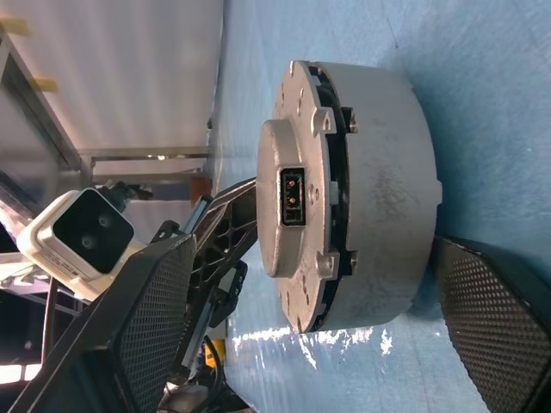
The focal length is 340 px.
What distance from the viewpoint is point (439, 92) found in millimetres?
101

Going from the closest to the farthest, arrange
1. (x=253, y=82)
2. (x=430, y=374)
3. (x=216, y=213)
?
(x=430, y=374) → (x=216, y=213) → (x=253, y=82)

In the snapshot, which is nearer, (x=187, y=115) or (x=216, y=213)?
(x=216, y=213)

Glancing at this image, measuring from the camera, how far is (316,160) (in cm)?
8.5

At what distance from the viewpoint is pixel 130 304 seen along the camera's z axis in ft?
0.208

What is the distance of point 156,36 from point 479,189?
761 mm

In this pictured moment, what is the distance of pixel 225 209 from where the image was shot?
148 millimetres

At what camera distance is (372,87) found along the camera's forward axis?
9.0 centimetres

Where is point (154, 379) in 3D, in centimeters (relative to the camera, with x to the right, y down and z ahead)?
(-2.5, 3.7, 7.2)

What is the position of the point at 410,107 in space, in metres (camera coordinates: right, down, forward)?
(0.037, -0.026, 0.089)

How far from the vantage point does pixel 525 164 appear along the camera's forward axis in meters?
0.076

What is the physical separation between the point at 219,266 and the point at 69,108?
88.6 cm

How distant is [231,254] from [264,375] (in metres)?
0.281

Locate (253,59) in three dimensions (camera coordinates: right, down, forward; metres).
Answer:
(-0.019, -0.164, 0.379)

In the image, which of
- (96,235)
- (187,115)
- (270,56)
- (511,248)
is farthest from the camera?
(187,115)

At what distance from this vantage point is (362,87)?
0.089 metres

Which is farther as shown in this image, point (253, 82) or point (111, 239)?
point (253, 82)

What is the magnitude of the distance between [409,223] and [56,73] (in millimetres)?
894

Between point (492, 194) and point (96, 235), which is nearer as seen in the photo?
point (492, 194)

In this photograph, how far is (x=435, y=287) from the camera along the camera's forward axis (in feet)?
0.341

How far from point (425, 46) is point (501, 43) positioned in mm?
29

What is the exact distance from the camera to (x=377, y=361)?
143mm

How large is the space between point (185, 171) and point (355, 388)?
1.056 metres
